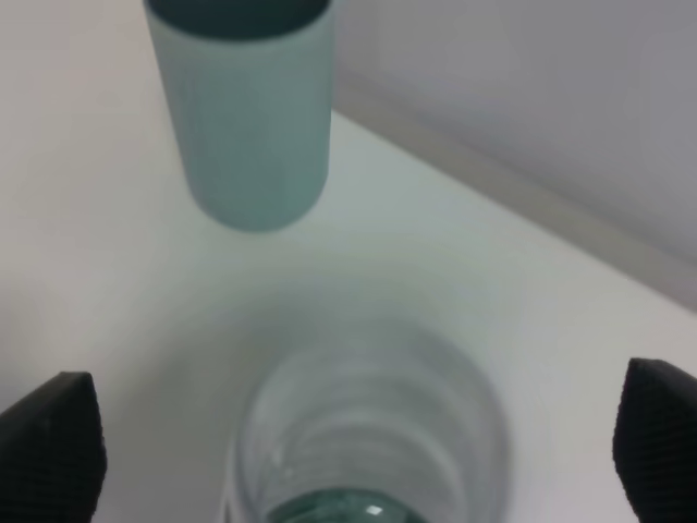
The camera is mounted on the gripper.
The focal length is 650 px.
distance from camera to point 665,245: 12 in
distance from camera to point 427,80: 13 in
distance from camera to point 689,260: 12 in
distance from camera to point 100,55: 15 in
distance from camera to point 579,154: 12 in
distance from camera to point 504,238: 12 in
